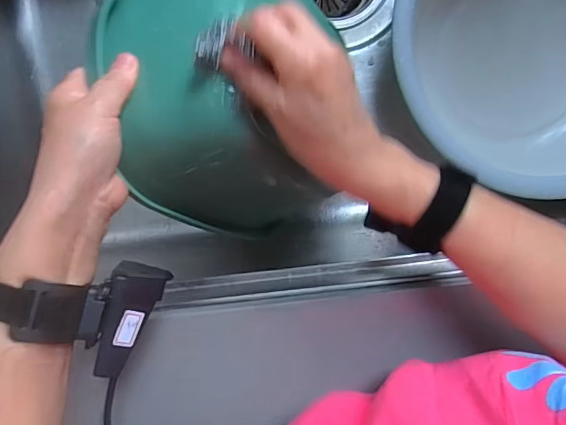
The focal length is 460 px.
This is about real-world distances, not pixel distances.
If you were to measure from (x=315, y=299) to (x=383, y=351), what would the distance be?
0.232 ft

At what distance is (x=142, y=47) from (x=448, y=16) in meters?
0.364

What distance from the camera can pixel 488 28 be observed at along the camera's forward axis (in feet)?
1.742

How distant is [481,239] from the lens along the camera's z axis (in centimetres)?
27.3

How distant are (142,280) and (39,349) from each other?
7.0cm

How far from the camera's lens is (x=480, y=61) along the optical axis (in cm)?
54.3

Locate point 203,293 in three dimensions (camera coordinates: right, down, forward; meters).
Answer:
(-0.067, 0.071, 0.420)

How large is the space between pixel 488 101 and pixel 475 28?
0.292 ft

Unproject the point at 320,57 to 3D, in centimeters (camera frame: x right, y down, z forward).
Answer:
(2.4, -9.2, 26.9)

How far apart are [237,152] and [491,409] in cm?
23.5

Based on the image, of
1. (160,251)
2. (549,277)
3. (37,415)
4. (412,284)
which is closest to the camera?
(549,277)

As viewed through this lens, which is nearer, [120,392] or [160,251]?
[120,392]

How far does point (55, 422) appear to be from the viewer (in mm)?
307

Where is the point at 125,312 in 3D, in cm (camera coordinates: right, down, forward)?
(-10.3, 6.6, 32.5)

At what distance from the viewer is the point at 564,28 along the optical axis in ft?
1.665

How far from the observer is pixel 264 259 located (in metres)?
0.558

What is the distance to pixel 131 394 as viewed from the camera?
0.400 m

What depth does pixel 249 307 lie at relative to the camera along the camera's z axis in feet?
1.321

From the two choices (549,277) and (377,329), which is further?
(377,329)

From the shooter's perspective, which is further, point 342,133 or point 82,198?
point 82,198

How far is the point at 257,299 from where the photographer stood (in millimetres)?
409

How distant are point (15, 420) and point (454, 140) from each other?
50.2cm

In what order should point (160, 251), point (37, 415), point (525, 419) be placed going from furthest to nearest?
point (160, 251)
point (37, 415)
point (525, 419)
